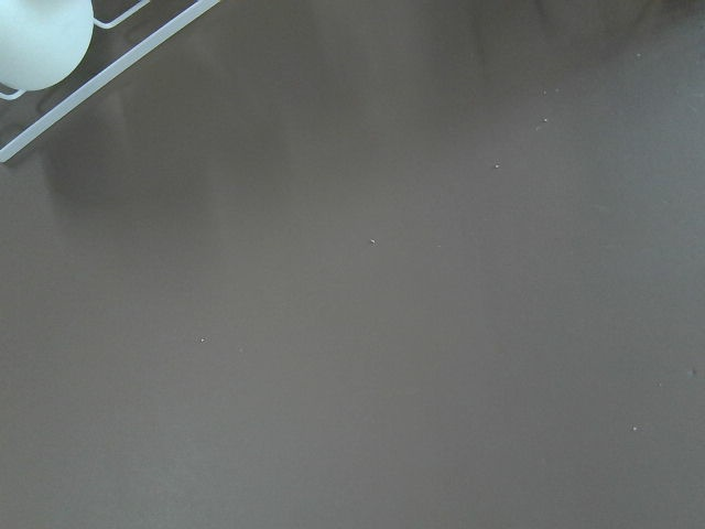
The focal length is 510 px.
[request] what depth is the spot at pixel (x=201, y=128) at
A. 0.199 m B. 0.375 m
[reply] B
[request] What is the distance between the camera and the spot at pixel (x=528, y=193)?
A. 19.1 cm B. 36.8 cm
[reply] B
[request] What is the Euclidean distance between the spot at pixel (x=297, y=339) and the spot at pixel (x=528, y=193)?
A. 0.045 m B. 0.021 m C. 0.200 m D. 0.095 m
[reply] C
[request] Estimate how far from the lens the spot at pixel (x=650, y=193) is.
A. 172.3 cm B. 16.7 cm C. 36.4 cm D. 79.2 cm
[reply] C
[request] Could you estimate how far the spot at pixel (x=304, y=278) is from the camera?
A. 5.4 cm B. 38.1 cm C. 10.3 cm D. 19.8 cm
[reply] B
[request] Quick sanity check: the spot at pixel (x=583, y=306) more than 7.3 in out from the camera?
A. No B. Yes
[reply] B
